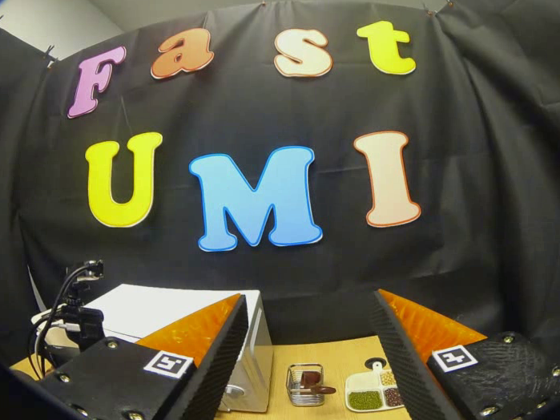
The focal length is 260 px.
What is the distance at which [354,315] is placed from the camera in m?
0.682

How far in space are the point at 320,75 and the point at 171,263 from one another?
772mm

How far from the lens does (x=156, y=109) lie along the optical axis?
66.7 centimetres

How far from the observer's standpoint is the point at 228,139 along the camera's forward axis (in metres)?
0.674

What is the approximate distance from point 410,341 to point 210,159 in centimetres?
68.0

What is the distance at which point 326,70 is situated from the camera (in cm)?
65.6

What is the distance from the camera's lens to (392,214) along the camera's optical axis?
669 mm

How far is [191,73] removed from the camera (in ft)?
2.159

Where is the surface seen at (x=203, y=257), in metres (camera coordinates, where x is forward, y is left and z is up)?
(0.696, 0.219, -0.155)

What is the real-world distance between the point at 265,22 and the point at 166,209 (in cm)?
76.3

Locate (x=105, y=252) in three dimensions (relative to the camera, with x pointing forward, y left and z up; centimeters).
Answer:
(69.0, 57.8, -17.2)

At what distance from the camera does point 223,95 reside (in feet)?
2.179

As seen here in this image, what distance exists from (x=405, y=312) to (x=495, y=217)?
74.5cm

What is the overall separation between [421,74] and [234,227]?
80.7 centimetres

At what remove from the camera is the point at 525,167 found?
45.1 centimetres

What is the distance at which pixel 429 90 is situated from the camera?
0.635 m

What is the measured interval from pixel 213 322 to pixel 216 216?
59.2 centimetres

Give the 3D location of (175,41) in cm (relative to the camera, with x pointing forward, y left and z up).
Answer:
(64.7, 38.4, 64.1)
